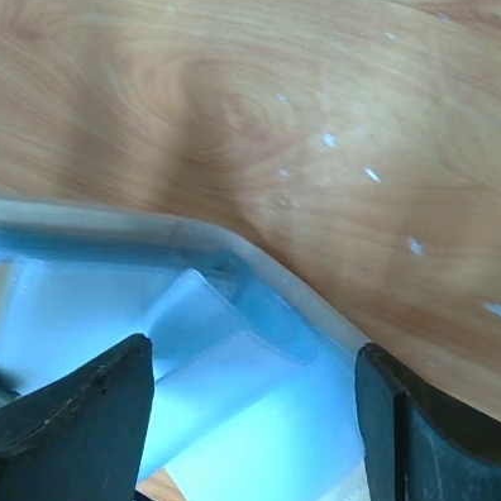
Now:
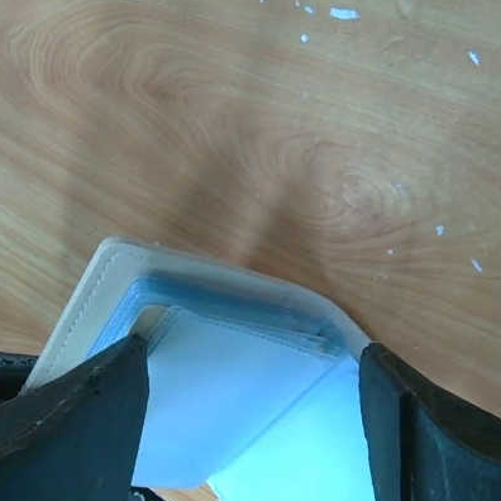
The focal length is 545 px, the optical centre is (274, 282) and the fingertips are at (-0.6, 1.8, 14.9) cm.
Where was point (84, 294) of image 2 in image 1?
out of view
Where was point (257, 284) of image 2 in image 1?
[133, 223]
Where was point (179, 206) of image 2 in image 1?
[68, 158]
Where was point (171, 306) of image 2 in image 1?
[17, 257]
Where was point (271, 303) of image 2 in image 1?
[153, 242]
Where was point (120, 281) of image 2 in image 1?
out of view
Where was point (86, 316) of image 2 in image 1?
out of view
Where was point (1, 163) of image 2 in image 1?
out of view
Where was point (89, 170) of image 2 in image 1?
out of view
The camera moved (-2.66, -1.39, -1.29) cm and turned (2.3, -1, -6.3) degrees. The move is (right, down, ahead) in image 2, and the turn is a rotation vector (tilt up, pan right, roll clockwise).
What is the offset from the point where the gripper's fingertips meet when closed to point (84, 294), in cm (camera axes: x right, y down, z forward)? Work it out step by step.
Match in image 1: out of view, so can't triangulate
Estimated depth ≈ 13.7 cm
Right of the camera = (x − centre x) × depth ÷ focal length = (84 − 274) × 13.7 ÷ 545 = -4.8 cm
Down from the camera = (y − centre y) × depth ÷ focal length = (294 − 282) × 13.7 ÷ 545 = 0.3 cm
From the fingertips = (right, down, depth) − fingertips = (-4.8, 0.3, 13.7) − (-0.6, 1.8, 14.9) = (-4.2, -1.5, -1.2) cm
Is that point where the fingertips would close? no
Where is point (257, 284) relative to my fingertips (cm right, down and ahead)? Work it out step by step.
Match in image 1: (133, 223)
Lens distortion: small
With the camera's turn undone = (133, 223) rotated by (-2.3, 1, 6.3) degrees = (150, 231)
Parallax in x = 150 − 257 = -107 px
Pixels from centre = 150 − 274 = -124 px
Depth = (focal length × move right − pixels from centre × move ahead) ÷ parallax = (545 × (-2.66) − (-124) × (-1.29)) ÷ (-107) = (-1449.7 − 159.96) ÷ (-107) = -1609.66 ÷ (-107) = 15.0 cm
Right of the camera = (x − centre x) × depth ÷ focal length = (257 − 274) × 15.0 ÷ 545 = -0.5 cm
Down from the camera = (y − centre y) × depth ÷ focal length = (284 − 282) × 15.0 ÷ 545 = 0.1 cm
From the fingertips = (right, down, depth) − fingertips = (-0.5, 0.1, 15.0) − (-0.6, 1.8, 14.9) = (0.1, -1.7, 0.1) cm
Is that point where the fingertips would close? maybe
